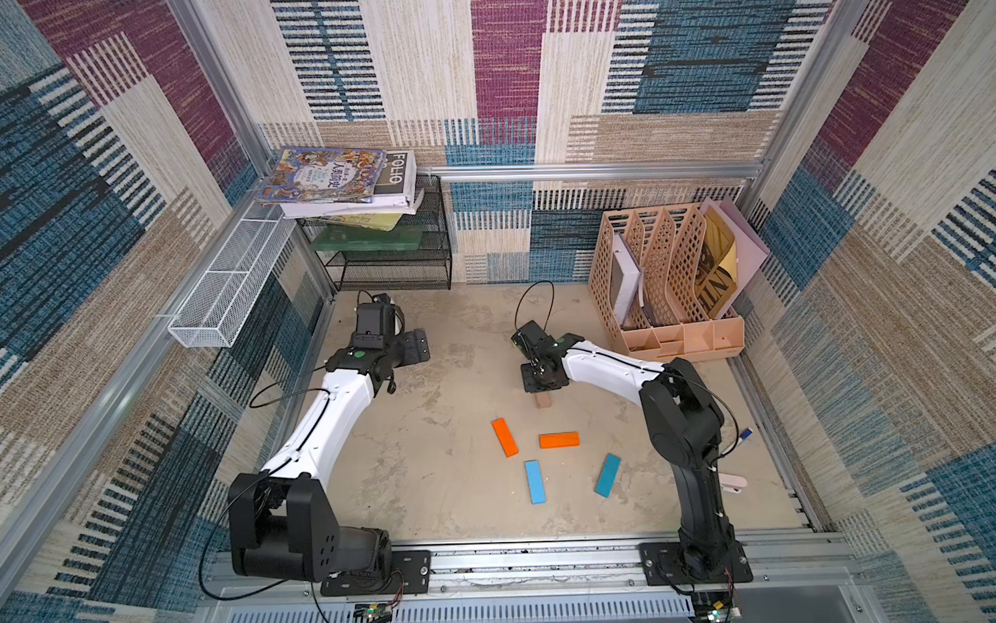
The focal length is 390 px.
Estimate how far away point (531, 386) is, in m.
0.887
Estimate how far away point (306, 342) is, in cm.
114.8
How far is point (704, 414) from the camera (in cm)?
55.9
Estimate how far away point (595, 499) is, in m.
0.836
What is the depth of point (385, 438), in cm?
92.5
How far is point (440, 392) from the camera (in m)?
1.000
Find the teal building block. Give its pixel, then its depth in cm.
(604, 486), 85.2 cm
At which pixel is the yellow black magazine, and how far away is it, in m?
(717, 289), 1.003 m
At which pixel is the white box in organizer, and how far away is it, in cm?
(624, 273), 96.3 cm
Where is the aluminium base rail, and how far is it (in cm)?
(763, 579), 74.1 cm
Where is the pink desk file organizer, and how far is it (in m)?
(650, 302), 1.150 m
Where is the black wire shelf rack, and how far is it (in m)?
(353, 270), 1.211 m
